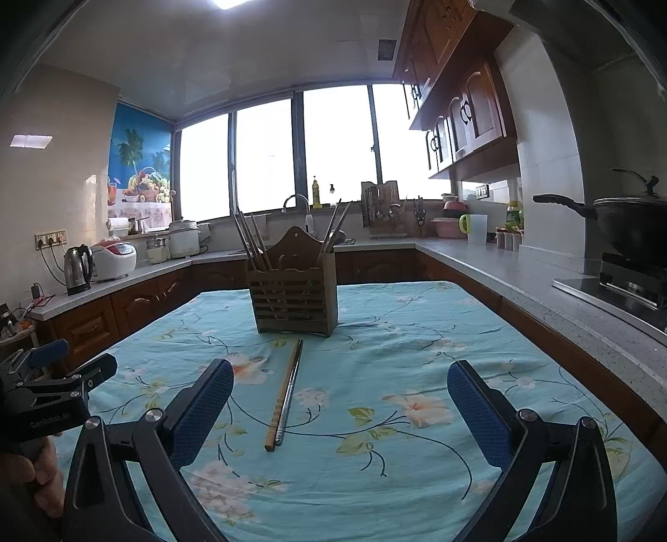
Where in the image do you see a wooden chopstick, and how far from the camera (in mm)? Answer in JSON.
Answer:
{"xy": [279, 402], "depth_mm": 254}

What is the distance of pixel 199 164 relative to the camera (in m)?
2.055

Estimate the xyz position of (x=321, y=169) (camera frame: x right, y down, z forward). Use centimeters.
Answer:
(-14.9, -98.0, 200.4)

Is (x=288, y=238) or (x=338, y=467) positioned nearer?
(x=338, y=467)

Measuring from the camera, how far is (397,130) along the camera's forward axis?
186.6 centimetres

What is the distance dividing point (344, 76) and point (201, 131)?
4.895 ft

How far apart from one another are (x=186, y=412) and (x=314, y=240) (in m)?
0.406

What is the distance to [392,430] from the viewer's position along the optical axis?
0.678 ft

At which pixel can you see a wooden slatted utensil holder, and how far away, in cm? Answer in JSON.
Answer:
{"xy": [292, 298], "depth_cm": 42.5}

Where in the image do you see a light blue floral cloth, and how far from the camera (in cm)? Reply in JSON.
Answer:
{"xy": [417, 333], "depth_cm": 39.9}

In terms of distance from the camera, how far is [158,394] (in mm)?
252

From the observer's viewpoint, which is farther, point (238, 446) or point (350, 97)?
point (350, 97)

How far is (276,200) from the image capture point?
209.8cm

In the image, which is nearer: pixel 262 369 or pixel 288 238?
pixel 262 369

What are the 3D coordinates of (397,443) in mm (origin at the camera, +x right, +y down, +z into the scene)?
(51, 136, 189)

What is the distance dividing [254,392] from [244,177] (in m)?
2.255

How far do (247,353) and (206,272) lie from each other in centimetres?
136.4

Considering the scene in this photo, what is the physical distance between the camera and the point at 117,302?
2.884ft

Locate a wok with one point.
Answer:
[625, 225]

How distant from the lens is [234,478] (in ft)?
0.500

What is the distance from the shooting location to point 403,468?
0.160m
